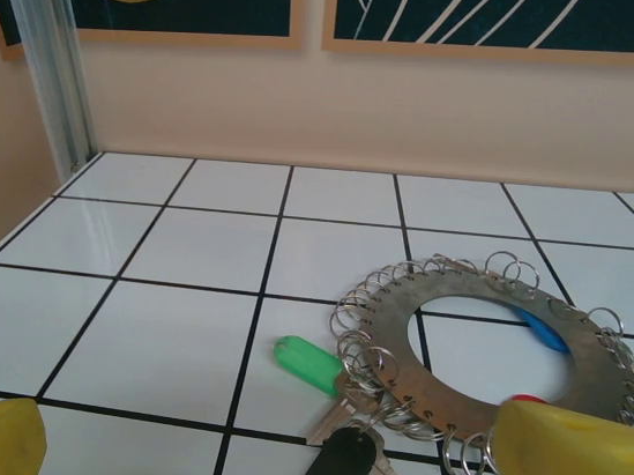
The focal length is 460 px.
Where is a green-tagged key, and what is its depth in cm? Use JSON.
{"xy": [304, 360], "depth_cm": 24.6}
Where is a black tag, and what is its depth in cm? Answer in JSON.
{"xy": [337, 473], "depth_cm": 19.6}
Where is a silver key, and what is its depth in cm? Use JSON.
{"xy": [383, 473], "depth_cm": 20.0}
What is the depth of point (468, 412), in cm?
22.1
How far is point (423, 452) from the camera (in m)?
0.209
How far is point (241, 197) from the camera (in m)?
0.405
